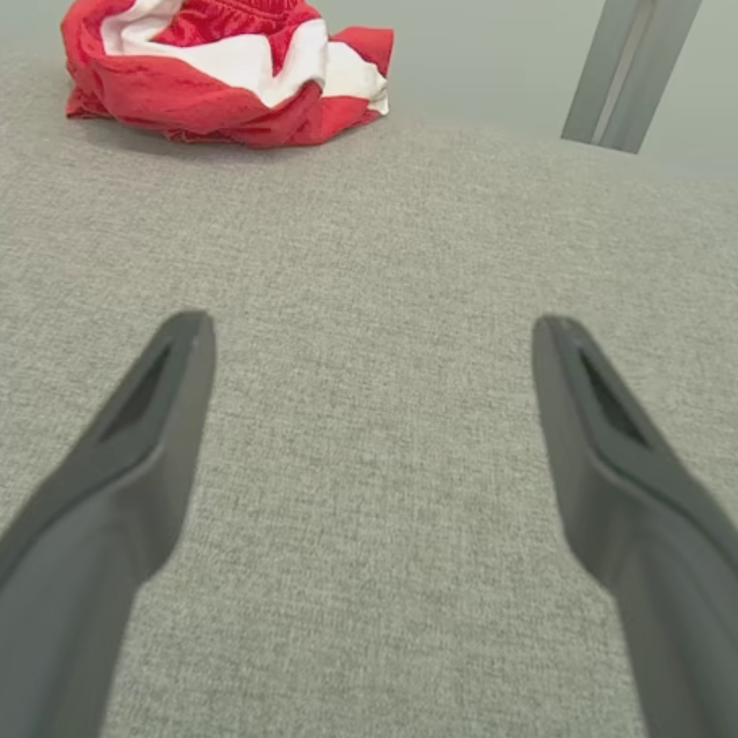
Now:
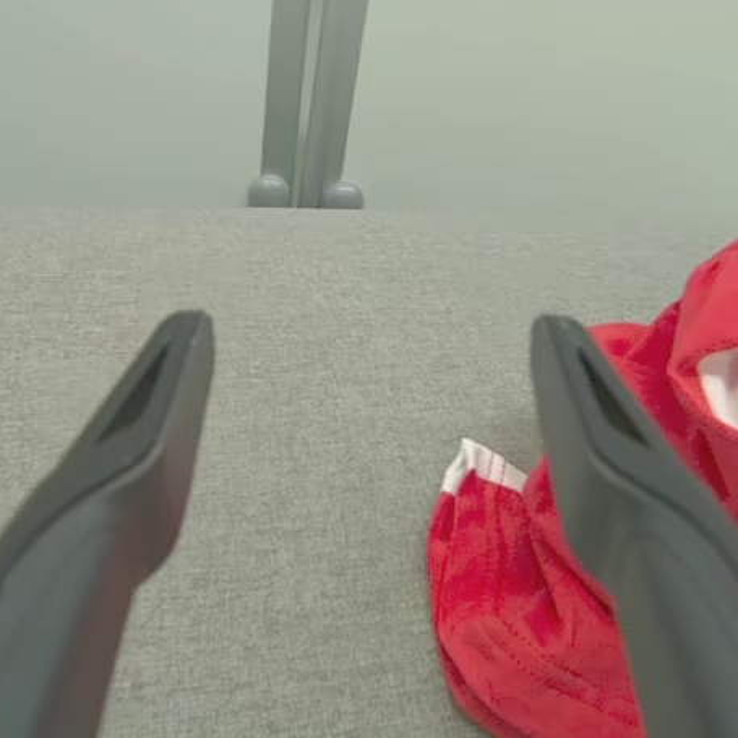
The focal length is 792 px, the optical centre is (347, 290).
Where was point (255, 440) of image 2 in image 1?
[616, 291]
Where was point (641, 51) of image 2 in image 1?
out of view
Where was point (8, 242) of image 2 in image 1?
[395, 120]
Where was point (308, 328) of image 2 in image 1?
[656, 228]
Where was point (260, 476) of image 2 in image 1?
[622, 314]
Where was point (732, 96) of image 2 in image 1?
out of view
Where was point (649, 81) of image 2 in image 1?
out of view
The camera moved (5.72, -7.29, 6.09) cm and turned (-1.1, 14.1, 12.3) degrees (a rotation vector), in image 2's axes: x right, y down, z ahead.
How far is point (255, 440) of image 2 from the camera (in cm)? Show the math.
Match in image 1: (616, 291)
Lens distortion: small
With the camera's turn undone = (616, 291) rotated by (1.1, -14.1, -12.3) degrees = (406, 242)
Shift in y = 242 − 440 = -198 px
Pixels from centre = 242 − 290 = -48 px
Depth = (focal length × move down − pixels from centre × move ahead) / shift = (792 × (-7.29) − (-48) × 6.09) / (-198) = (-5773.68 − (-292.32)) / (-198) = -5481.36 / (-198) = 27.7 cm
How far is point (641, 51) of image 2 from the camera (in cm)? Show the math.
Match in image 1: out of view, so can't triangulate
Depth by eye ≈ 75.2 cm
